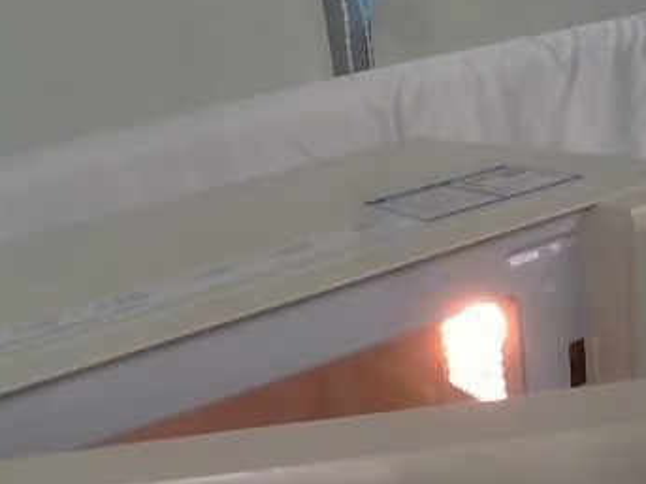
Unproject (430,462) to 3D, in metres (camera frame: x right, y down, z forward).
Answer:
(0.024, 0.049, 0.164)

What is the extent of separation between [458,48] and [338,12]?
6.92 inches

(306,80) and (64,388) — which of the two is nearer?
(64,388)

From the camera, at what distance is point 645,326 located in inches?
12.95

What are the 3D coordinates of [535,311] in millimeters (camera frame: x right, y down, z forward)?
(89, 30, 314)

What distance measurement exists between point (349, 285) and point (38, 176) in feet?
1.149

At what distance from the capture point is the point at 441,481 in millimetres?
164

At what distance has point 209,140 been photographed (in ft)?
1.951

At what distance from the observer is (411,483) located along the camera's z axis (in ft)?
0.540

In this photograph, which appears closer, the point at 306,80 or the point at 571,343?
the point at 571,343

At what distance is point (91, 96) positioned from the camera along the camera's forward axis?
0.790 meters

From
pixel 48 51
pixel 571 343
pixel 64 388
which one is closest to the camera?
pixel 64 388

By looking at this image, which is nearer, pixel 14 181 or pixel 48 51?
pixel 14 181

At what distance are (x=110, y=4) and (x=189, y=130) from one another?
27.6cm

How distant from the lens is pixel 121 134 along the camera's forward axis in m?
0.577

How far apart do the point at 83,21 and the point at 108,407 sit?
63.0 centimetres

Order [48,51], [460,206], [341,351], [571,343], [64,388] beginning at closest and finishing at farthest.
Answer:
[64,388] < [341,351] < [571,343] < [460,206] < [48,51]

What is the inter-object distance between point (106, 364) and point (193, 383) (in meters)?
0.030

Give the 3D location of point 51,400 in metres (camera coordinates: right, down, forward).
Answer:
(-0.086, 0.050, 0.232)

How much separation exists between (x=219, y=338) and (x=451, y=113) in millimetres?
481

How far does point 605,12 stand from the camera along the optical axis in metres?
1.048

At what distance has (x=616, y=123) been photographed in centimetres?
77.1

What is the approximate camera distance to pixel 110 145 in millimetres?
568
